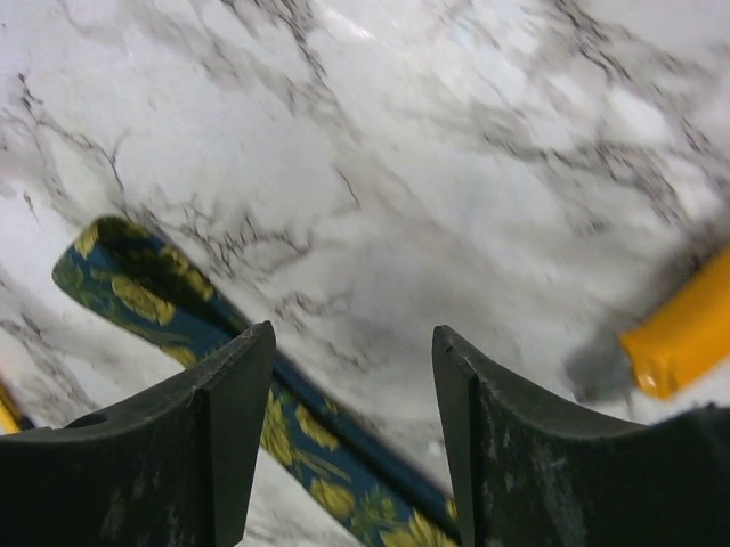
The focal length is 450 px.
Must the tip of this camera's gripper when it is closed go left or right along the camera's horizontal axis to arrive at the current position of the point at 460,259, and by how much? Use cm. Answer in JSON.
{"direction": "right", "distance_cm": 3.9}

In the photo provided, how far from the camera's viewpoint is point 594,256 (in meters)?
0.15

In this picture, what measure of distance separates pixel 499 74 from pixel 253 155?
9.3 cm

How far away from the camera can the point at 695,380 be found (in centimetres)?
13.9

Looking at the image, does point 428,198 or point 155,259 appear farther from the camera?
point 155,259

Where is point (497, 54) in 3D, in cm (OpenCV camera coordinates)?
(4.1, -7.1, 14.1)

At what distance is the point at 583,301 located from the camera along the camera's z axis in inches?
6.14

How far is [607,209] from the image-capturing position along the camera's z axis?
145 millimetres

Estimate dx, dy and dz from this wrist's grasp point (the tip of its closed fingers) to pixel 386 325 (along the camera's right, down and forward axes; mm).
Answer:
(13, 0, 30)

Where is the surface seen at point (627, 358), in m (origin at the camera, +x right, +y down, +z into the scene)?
(0.084, 0.027, 0.144)

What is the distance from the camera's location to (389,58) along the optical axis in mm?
150

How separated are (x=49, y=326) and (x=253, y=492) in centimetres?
13.7

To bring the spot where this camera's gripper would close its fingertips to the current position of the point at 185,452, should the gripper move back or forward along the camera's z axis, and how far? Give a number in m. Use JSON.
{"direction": "back", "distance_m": 0.070}

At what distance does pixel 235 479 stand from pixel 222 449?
0.53 inches

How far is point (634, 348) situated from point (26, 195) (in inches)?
10.32

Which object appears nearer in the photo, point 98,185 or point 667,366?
point 667,366

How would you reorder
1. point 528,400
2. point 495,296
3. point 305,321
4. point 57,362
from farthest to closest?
point 57,362 > point 305,321 > point 495,296 > point 528,400

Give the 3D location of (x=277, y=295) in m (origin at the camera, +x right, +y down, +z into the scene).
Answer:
(-0.038, 0.008, 0.188)

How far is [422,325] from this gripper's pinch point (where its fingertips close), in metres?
0.04

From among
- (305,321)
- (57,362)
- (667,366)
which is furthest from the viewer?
(57,362)

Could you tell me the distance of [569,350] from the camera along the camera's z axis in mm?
162

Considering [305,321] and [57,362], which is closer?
[305,321]

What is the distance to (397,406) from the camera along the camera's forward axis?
0.19 metres

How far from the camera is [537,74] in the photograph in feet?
0.46

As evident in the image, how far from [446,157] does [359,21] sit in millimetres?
54

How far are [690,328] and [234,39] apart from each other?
0.589 feet

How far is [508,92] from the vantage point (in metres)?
0.14
